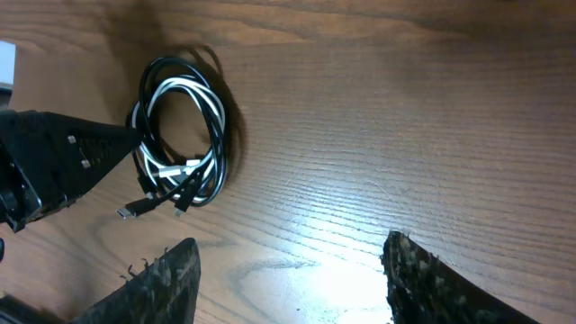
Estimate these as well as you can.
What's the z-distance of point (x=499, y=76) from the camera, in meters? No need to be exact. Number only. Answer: 0.18
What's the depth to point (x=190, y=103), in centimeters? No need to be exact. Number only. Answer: 28
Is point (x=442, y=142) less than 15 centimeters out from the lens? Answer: No
